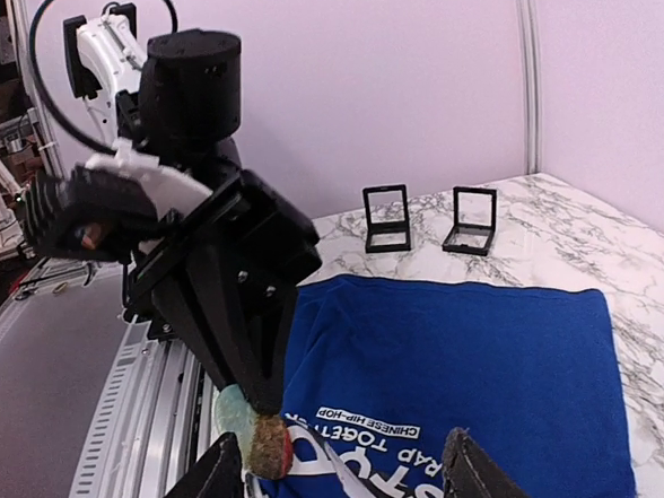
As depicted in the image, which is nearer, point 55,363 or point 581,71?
point 55,363

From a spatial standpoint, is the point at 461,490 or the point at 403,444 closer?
the point at 461,490

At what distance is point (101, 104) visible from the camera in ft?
1.309

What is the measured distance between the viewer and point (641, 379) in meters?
0.273

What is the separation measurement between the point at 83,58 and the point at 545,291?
0.621 metres

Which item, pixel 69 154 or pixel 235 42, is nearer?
pixel 235 42

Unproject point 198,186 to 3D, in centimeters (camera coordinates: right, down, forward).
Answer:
(-6.4, -3.0, 17.6)

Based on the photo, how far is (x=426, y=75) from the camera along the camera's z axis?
0.697 metres

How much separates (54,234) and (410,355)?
1.112 feet

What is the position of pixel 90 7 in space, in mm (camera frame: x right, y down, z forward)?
(-452, -452, 524)

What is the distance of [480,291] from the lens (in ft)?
1.461

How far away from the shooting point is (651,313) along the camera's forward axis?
1.124ft

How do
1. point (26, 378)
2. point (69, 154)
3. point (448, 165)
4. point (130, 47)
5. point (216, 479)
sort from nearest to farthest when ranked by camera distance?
point (216, 479)
point (130, 47)
point (26, 378)
point (69, 154)
point (448, 165)

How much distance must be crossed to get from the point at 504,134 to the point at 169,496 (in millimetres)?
888

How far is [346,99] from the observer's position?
2.274 ft

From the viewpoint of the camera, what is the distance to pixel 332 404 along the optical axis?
336 mm

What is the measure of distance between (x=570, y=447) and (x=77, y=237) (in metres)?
0.351

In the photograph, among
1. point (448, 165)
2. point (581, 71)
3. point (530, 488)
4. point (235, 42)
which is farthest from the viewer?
point (448, 165)

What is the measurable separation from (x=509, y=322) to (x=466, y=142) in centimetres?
50.4

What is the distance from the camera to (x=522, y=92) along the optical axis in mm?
744

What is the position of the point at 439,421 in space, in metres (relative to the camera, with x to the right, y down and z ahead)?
(0.092, 0.148, 0.299)

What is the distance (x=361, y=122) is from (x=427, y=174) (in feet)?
0.599

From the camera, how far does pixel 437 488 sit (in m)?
0.244
